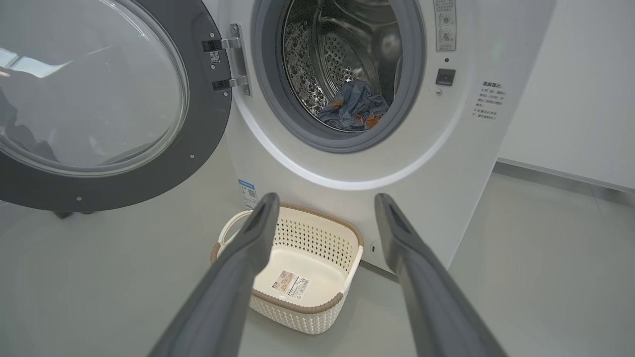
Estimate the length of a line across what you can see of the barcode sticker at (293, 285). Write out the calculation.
Physical size ~ 7.3 cm
Endpoints: (277, 278), (305, 290)
Apparent size = sqrt((305 - 277)**2 + (290 - 278)**2) = 30 px
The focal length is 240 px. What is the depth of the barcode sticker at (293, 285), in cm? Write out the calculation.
Distance from the camera = focal length * physical size / apparent size = 240 * 7.3 / 30 = 58.4 cm
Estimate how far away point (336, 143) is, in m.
0.476
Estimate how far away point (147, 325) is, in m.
0.507
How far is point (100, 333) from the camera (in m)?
0.492
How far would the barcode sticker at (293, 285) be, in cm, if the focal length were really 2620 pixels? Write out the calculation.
Distance from the camera = focal length * physical size / apparent size = 2620 * 7.3 / 30 = 637.5 cm
